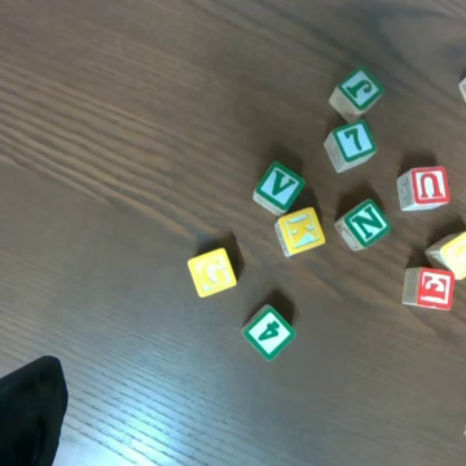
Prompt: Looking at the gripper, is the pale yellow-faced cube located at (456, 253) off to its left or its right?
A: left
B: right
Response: B: right

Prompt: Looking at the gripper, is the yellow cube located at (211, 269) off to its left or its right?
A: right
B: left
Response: B: left

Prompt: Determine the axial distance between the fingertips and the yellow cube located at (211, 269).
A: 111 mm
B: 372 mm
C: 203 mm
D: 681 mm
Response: C: 203 mm

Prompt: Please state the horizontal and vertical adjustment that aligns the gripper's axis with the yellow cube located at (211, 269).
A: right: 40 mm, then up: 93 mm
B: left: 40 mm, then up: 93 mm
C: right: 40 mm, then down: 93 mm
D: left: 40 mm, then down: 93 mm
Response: D: left: 40 mm, then down: 93 mm

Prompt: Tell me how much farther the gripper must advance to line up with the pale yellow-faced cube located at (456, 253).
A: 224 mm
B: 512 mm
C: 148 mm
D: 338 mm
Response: A: 224 mm

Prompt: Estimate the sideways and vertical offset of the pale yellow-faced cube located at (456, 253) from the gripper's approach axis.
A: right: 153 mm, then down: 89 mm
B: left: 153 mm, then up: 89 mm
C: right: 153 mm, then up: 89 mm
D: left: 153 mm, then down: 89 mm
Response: A: right: 153 mm, then down: 89 mm

